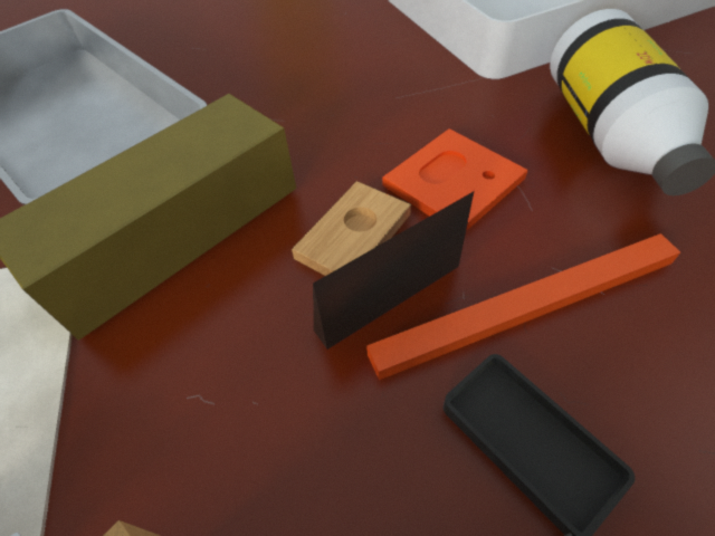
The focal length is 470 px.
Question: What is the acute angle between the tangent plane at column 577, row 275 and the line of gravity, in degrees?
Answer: 90

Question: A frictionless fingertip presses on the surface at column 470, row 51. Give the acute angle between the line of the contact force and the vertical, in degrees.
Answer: 90

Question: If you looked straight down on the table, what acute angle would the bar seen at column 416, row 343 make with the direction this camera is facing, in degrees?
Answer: 72

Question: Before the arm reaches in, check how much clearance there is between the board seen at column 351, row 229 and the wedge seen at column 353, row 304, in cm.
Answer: 1.2

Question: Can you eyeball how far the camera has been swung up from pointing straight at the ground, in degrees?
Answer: 37

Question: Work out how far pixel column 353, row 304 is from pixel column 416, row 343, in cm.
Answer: 3.9

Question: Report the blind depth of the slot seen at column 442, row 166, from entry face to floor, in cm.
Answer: 0.3

